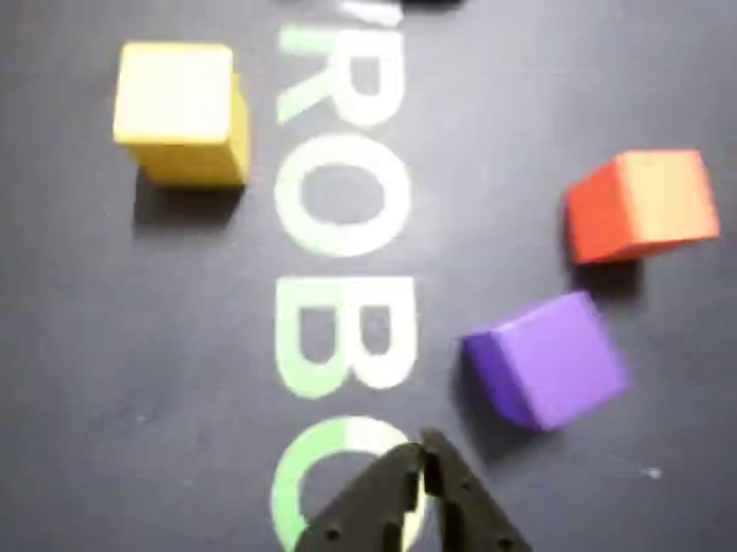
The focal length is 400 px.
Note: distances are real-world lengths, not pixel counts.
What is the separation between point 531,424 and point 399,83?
104mm

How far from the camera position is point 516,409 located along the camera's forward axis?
103 millimetres

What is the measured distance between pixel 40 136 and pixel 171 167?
0.125ft

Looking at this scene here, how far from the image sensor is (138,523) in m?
0.10

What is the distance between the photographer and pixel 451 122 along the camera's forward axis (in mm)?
125

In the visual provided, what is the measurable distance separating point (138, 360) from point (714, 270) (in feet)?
0.61

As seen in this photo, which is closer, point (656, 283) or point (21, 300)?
point (21, 300)

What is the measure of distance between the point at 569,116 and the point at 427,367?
9.7 centimetres

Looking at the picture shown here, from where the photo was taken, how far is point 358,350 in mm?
111

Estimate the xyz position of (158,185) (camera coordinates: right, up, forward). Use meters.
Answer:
(-0.055, 0.025, 0.106)

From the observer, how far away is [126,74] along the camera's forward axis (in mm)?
85

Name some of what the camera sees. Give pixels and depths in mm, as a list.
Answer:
- yellow block (177, 112): 86 mm
- orange block (640, 205): 105 mm
- purple block (551, 358): 96 mm

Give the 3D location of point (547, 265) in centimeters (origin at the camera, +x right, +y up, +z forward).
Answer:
(5.7, 0.5, 12.6)

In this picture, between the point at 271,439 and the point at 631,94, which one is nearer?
the point at 271,439

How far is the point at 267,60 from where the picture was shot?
0.12 m

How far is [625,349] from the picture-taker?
0.13 m

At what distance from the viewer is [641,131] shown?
140 millimetres
